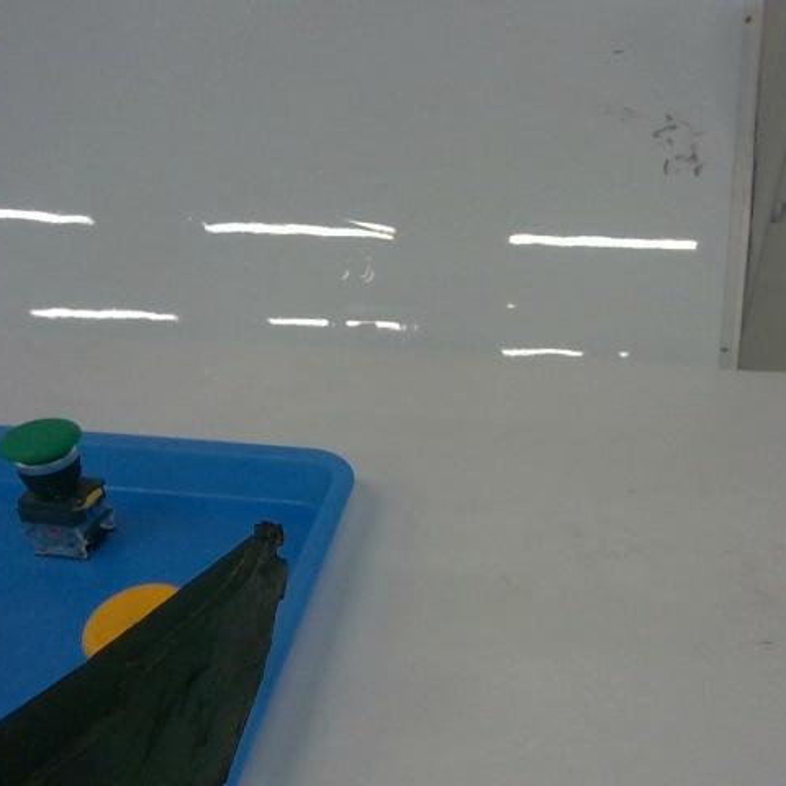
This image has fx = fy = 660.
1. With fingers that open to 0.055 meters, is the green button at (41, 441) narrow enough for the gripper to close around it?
Yes
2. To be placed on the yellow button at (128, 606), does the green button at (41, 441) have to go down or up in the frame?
down
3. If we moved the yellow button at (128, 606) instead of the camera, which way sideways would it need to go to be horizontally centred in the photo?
right
